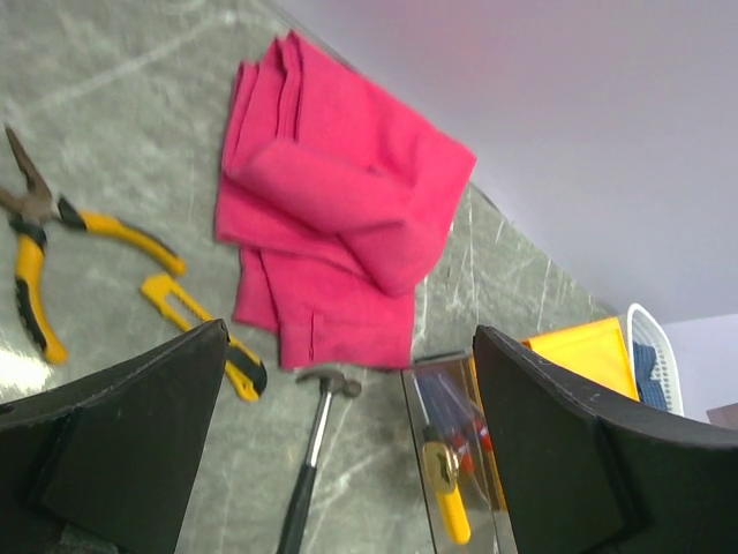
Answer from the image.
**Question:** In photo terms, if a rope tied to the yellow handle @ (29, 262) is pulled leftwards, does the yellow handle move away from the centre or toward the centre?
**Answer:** away from the centre

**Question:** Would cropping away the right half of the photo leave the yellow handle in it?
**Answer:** yes

